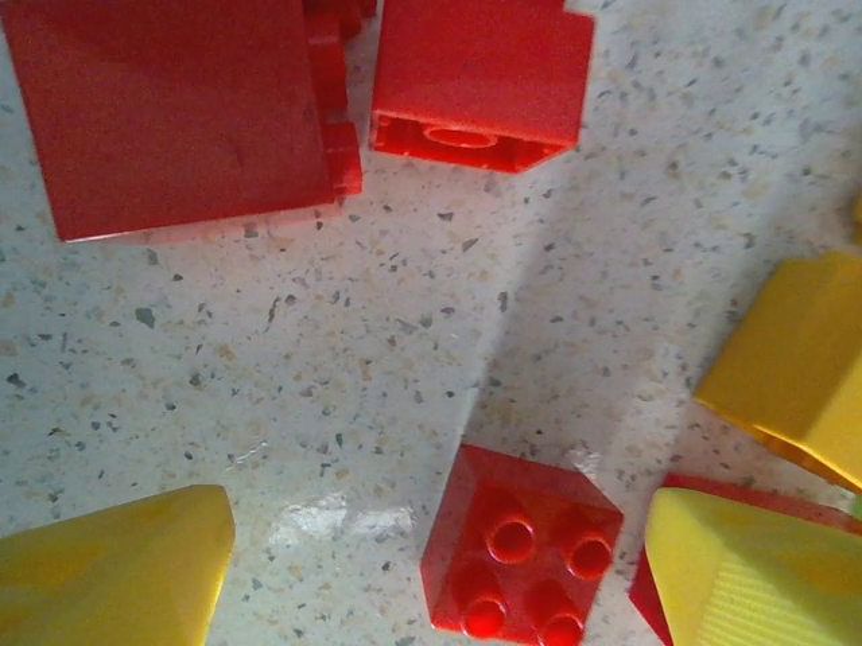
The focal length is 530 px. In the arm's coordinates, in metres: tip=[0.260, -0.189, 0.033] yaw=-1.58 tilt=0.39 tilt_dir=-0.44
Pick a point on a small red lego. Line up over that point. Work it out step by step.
Small red lego: pixel (521, 557)
Going straight down, the gripper lands at: (420, 465)
Gap right in the picture ≈ 0.016 m
Gap up in the picture ≈ -0.009 m
Picture right, in the arm's axes = (cos(yaw), sin(yaw)) = (cos(-1.58), sin(-1.58)) = (-0.009, -1.000)
Picture up, in the arm's axes = (-sin(yaw), cos(yaw)) = (1.000, -0.009)
Move = gap right × picture right + gap up × picture up = 0.016 × (-0.009, -1.000) + (-0.009) × (1.000, -0.009) = (-0.009, -0.016) m
New position = tip + move = (0.260, -0.189) + (-0.009, -0.016) = (0.251, -0.205) m
Distance to move = √((-0.009)² + (-0.016)²) = 0.018 m
Lined up already (within 0.02 m)? 0.018 < 0.02, so yes
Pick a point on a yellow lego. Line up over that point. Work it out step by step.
Yellow lego: pixel (795, 362)
Going straight down, the gripper lands at: (420, 465)
Gap right in the picture ≈ 0.072 m
Gap up in the picture ≈ 0.026 m
Picture right, in the arm's axes = (cos(yaw), sin(yaw)) = (cos(-1.58), sin(-1.58)) = (-0.009, -1.000)
Picture up, in the arm's axes = (-sin(yaw), cos(yaw)) = (1.000, -0.009)
Move = gap right × picture right + gap up × picture up = 0.072 × (-0.009, -1.000) + 0.026 × (1.000, -0.009) = (0.025, -0.072) m
New position = tip + move = (0.260, -0.189) + (0.025, -0.072) = (0.285, -0.261) m
Distance to move = √(0.025² + (-0.072)²) = 0.076 m
Lined up already (within 0.02 m)? 0.076 ≥ 0.02, so no
